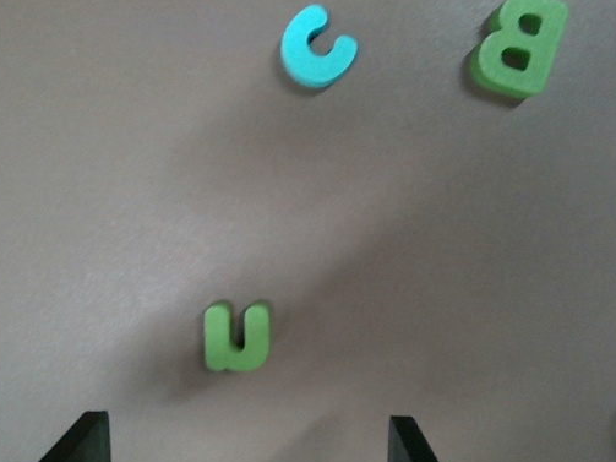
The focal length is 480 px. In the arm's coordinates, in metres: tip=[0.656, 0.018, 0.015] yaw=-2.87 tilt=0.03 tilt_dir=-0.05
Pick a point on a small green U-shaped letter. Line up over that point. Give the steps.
Small green U-shaped letter: at (239, 359)
Where the gripper would land: (254, 416)
Offset right in the picture ≈ -0.004 m
Offset up in the picture ≈ 0.025 m
Picture right, in the arm's axes = (cos(yaw), sin(yaw)) = (cos(-2.87), sin(-2.87)) = (-0.963, -0.268)
Picture up, in the arm's axes = (-sin(yaw), cos(yaw)) = (0.268, -0.963)
Move = offset right · picture right + offset up · picture up = -0.004 · (-0.963, -0.268) + 0.025 · (0.268, -0.963) = (0.011, -0.023) m
Goal = tip + move = (0.656, 0.018) + (0.011, -0.023) = (0.667, -0.005) m
Distance to move = √(0.011² + (-0.023)²) = 0.025 m
Lined up before the move (within 0.02 m)? 0.025 ≥ 0.02, so no
